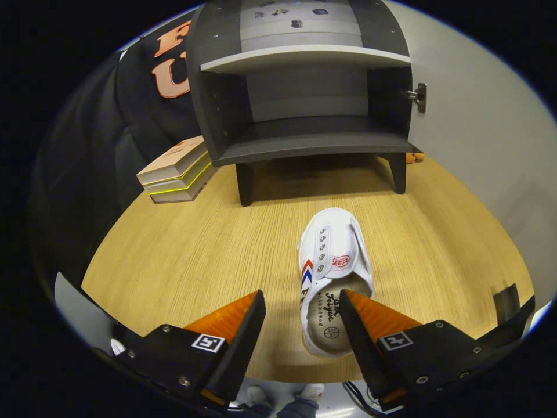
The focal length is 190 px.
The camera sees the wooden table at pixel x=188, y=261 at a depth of 11.1 inches.
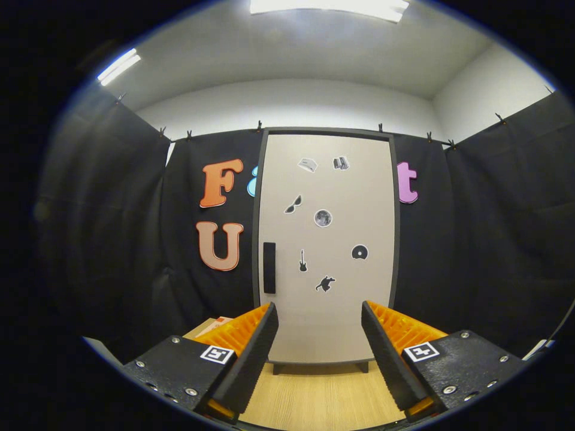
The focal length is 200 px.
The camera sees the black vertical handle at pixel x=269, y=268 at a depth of 17.9 inches.
